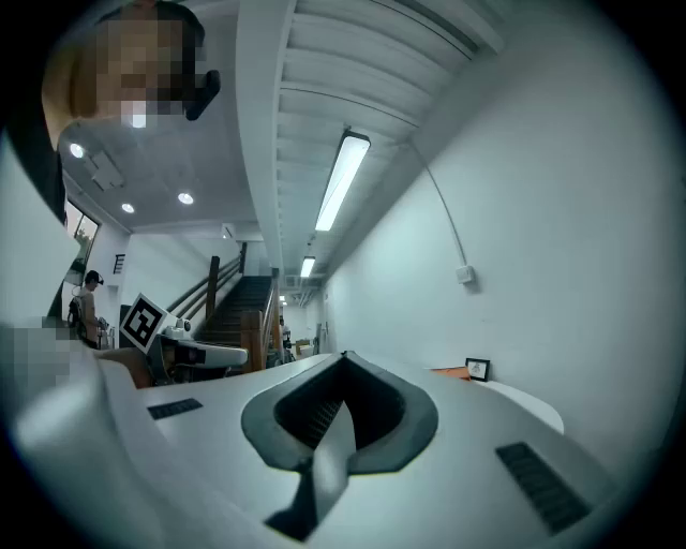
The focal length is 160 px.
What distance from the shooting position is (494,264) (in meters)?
0.643

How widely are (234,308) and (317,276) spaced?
2.267 m

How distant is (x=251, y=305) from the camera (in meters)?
3.640

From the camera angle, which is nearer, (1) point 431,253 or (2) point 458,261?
(2) point 458,261

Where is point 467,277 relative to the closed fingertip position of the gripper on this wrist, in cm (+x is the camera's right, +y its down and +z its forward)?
(68.8, -3.6, 65.4)

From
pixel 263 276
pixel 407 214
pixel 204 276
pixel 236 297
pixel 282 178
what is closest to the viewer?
pixel 407 214

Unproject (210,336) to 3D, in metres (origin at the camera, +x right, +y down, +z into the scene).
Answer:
(-2.342, 1.098, 2.291)

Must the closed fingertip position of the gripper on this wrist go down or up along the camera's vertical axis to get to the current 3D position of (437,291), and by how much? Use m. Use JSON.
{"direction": "down", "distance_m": 0.064}

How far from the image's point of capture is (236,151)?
6.234 ft

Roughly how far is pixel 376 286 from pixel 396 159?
137.3cm

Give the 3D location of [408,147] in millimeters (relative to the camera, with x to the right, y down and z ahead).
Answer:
(587, -1134, 1176)

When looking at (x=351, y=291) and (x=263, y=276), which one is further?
(x=263, y=276)

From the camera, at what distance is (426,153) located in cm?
101.1

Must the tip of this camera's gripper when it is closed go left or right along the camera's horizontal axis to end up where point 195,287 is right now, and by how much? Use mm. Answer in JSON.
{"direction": "left", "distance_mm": 2721}

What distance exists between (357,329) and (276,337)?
1.806m

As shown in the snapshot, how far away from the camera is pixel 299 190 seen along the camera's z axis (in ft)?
5.691

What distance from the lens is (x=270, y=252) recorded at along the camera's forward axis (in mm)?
2740

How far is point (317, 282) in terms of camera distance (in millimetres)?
4932

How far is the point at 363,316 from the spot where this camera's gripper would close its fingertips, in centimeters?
212.8

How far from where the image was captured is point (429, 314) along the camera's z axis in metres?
1.079

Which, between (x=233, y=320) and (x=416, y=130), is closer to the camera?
(x=416, y=130)

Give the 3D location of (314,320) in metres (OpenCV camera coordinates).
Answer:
(-0.939, 1.509, 5.154)

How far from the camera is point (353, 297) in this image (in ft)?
8.282

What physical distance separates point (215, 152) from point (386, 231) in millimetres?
2874

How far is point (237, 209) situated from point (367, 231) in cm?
311.0

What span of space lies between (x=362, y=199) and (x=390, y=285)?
1.182 metres

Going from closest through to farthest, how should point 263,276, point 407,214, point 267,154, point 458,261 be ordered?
point 458,261 → point 267,154 → point 407,214 → point 263,276
